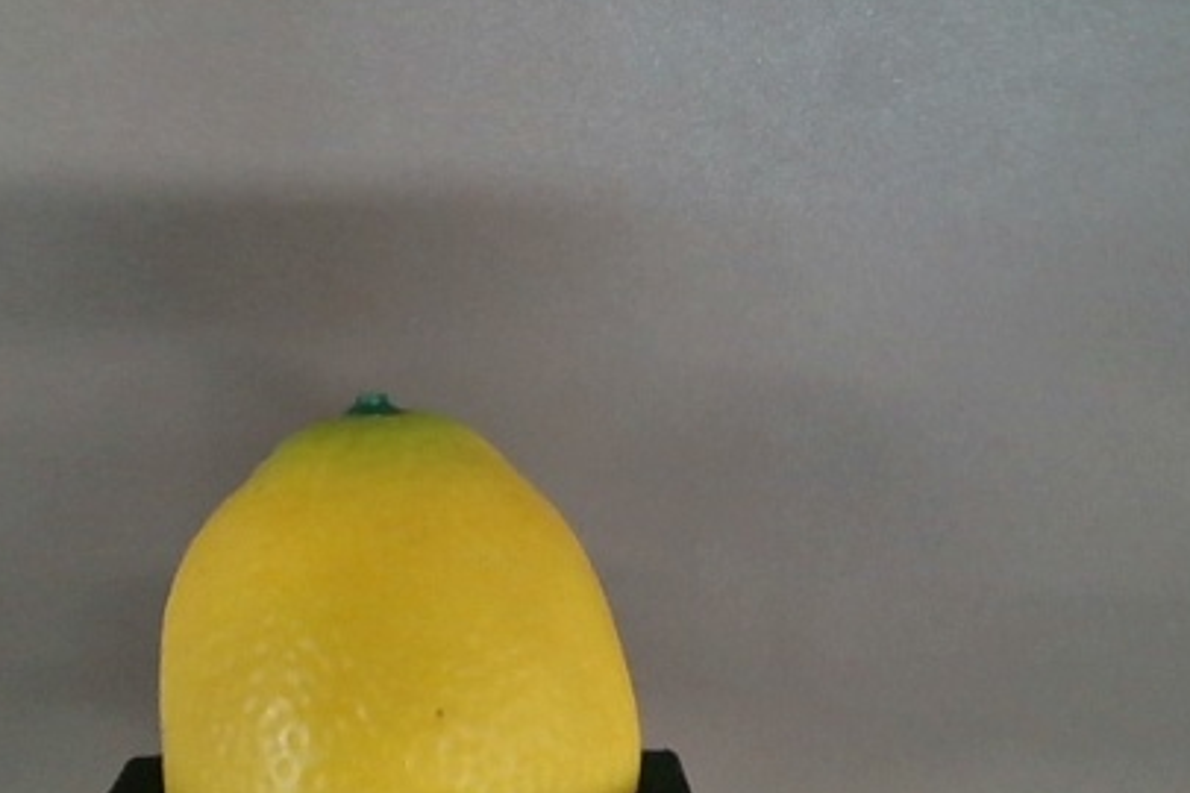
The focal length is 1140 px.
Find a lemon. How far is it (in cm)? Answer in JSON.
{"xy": [401, 729], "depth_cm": 12.5}
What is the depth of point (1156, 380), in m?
0.231
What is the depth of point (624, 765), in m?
0.140
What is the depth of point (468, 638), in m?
0.131
